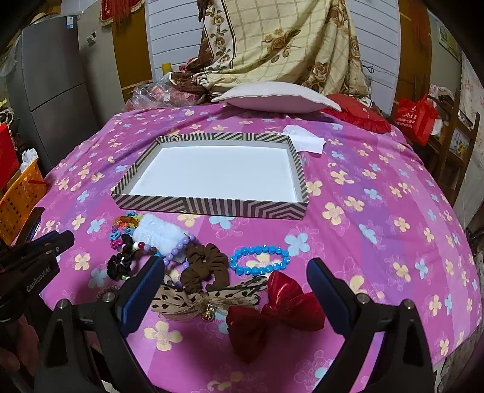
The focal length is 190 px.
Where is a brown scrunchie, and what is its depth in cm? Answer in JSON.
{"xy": [205, 265], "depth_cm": 20.5}
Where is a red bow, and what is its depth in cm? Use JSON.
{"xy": [275, 310], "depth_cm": 16.2}
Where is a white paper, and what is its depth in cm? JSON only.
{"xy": [305, 138], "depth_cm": 41.7}
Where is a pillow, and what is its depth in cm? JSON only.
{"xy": [278, 98], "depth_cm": 50.6}
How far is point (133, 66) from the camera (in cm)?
95.0
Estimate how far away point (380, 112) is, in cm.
72.5
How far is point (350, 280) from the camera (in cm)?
19.1
